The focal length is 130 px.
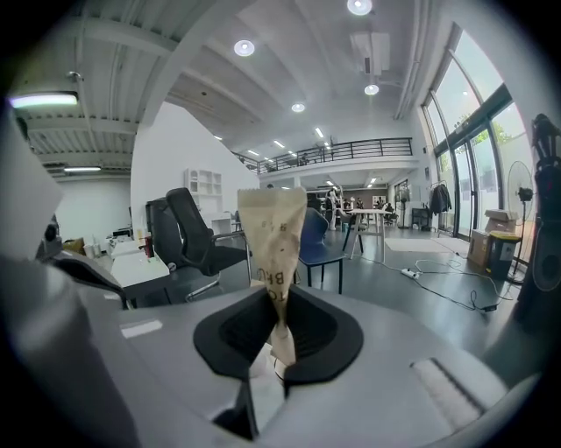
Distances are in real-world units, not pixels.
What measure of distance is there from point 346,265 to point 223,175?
12.765ft

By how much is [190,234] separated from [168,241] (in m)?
1.09

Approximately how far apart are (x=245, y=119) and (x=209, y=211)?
529.6 cm

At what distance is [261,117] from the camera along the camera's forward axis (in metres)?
5.46

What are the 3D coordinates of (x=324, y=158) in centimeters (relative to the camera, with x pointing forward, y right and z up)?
(561.9, 188.5, 281.4)

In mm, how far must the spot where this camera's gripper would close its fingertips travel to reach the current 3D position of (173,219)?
2133

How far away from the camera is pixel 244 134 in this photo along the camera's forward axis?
21.224 ft

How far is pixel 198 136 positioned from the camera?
2.82 meters

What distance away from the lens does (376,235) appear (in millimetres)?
1676

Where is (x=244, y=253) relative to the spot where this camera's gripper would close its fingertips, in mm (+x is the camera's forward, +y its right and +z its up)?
(1025, -348, -249)

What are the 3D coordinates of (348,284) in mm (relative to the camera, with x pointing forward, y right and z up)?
(1257, 698, -706)

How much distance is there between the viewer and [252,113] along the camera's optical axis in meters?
5.16

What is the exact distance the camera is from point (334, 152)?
5.30m

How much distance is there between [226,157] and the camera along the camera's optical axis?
3.75 m

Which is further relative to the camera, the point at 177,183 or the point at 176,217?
the point at 177,183

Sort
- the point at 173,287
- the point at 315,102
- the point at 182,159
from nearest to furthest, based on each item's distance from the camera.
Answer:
1. the point at 173,287
2. the point at 182,159
3. the point at 315,102

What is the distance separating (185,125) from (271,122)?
15.136ft

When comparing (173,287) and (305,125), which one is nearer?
(173,287)

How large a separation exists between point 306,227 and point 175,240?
1.81m

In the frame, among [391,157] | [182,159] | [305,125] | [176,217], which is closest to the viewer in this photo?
[176,217]

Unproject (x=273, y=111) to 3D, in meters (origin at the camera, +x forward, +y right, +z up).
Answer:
(5.121, -0.463, 5.056)

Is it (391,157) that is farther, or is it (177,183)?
(391,157)

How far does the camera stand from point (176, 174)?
2409mm

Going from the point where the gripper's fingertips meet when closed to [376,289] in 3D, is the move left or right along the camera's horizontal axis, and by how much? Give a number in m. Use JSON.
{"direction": "right", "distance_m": 0.959}

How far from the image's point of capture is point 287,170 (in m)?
6.10

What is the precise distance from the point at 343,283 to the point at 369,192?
21.302 feet

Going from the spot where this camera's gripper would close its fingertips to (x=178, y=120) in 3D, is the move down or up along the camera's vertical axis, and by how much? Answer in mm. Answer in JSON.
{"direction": "up", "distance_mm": 2459}
